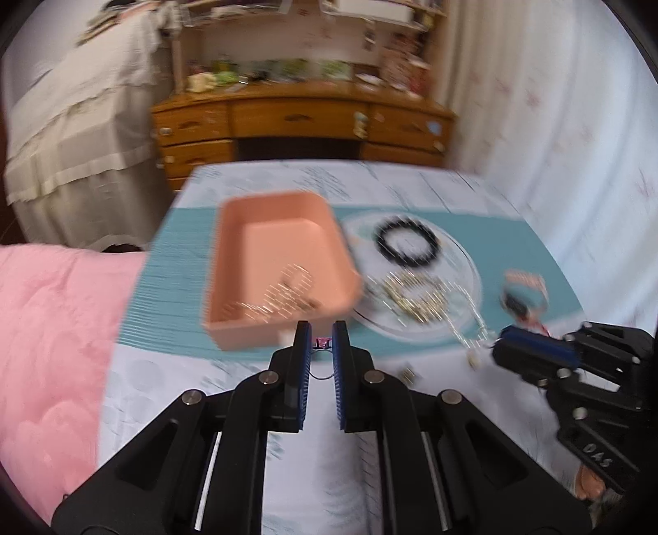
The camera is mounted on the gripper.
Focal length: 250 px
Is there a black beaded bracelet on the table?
Yes, there is.
How far do you reckon the spot at (144, 132) is from the pink box at (284, 264) (cm)? A rough figure will do.
104
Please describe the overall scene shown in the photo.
A gripper reaches over a white and teal table on which jewellery and a shallow tray are laid out. A second black gripper is visible on the right. Behind the table are a desk with drawers, a covered piece of furniture and pale curtains, with pink fabric to the left.
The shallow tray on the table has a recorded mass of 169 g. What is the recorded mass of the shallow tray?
169 g.
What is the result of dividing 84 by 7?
Dividing 84 by 7 gives 12.
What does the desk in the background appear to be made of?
The desk appears to be made of wood.
